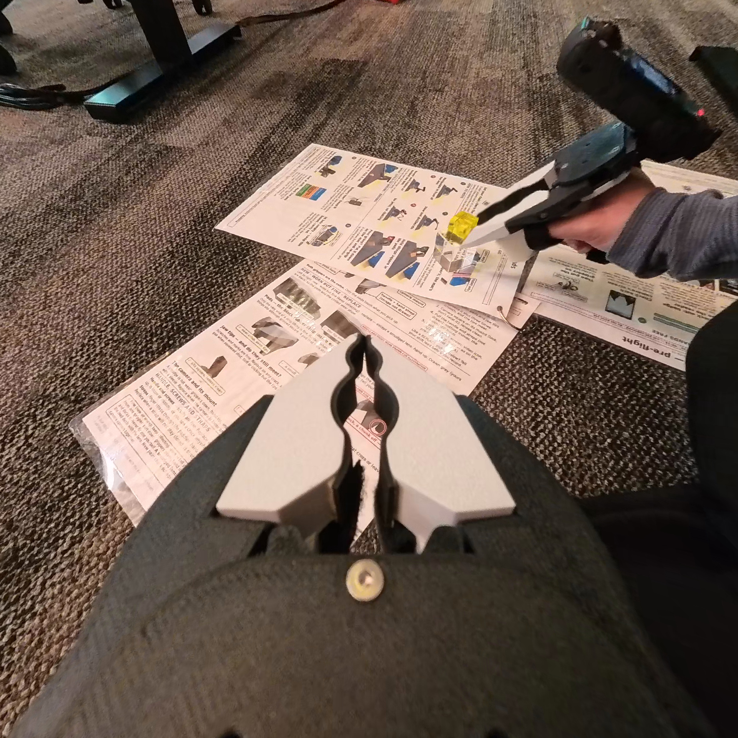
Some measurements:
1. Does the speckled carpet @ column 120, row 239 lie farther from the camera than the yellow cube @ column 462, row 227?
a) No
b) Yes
b) Yes
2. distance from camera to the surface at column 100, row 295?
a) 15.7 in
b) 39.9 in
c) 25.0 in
a) 15.7 in
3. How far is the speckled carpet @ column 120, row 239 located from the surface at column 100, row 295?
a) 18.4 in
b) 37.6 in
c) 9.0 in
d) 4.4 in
d) 4.4 in
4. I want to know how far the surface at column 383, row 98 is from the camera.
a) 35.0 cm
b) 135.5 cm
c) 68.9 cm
c) 68.9 cm
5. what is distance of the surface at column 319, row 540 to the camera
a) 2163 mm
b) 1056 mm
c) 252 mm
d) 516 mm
c) 252 mm
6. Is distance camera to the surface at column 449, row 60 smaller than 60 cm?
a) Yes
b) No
b) No
